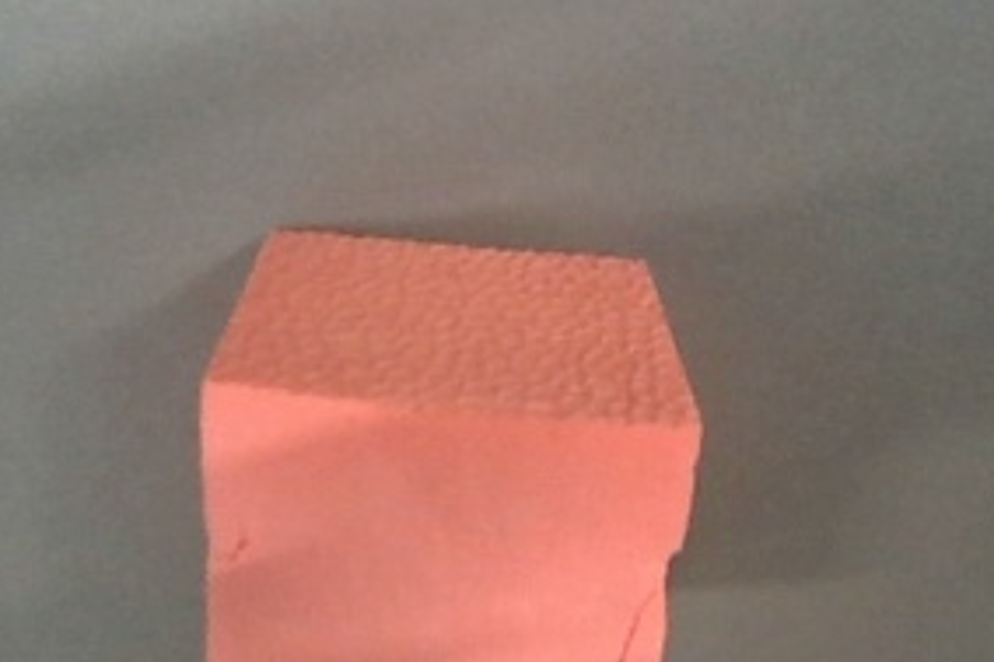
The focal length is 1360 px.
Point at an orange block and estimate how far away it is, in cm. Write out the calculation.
Position in the image: (446, 534)
Edge pixels: (205, 509), (679, 548)
Apparent size = √((679 − 205)² + (548 − 509)²) = 476 px
Real size ≈ 5.7 cm
Depth = focal length × real size ÷ apparent size = 1360 × 5.7 ÷ 476 = 16.3 cm
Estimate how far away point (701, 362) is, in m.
0.217
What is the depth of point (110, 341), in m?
0.218
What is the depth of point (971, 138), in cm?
20.3
